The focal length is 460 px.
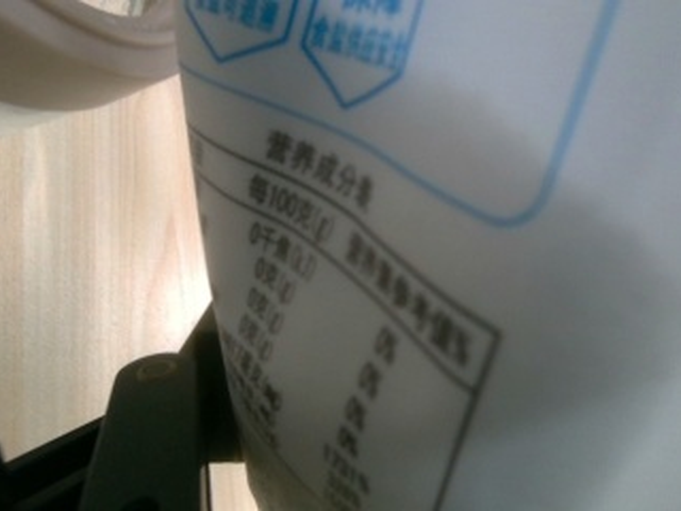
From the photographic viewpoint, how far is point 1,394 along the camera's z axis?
4.88 inches

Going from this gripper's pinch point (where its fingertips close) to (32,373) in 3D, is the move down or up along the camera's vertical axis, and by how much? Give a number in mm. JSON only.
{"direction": "down", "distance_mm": 28}

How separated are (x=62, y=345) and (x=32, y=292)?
19mm

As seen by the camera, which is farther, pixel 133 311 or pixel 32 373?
pixel 133 311

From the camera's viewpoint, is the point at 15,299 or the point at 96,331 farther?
the point at 96,331

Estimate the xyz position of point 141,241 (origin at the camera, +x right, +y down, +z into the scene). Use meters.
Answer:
(-0.079, -0.006, 0.185)

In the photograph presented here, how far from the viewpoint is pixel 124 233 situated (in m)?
0.18

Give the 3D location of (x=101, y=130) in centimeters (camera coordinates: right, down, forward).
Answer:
(-9.2, -4.8, 17.7)

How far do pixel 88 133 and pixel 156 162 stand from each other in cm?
3.4

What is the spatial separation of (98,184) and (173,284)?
5.0 cm

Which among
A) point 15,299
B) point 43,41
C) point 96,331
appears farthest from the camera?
point 96,331

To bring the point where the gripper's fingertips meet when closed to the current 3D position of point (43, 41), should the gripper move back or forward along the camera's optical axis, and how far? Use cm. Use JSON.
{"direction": "back", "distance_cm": 6.0}

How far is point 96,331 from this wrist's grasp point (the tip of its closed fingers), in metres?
0.10

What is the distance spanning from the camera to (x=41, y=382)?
0.443 feet

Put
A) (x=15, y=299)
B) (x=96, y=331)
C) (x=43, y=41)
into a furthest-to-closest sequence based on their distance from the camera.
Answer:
1. (x=96, y=331)
2. (x=15, y=299)
3. (x=43, y=41)

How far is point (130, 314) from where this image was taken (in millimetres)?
172

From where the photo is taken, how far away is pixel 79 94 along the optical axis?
6.3 cm

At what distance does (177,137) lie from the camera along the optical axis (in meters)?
0.22

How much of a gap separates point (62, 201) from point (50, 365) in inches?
2.12

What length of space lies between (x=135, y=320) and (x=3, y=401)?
5.3cm

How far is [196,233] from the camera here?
0.721 feet

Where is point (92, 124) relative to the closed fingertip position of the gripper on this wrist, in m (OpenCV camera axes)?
(-0.103, -0.056, 0.061)

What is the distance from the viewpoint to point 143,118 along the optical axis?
0.20 metres

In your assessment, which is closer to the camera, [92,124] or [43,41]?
[43,41]

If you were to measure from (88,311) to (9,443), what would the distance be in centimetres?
4.5

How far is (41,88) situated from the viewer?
0.193ft

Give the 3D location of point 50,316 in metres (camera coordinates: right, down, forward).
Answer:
(-0.089, 0.019, 0.142)
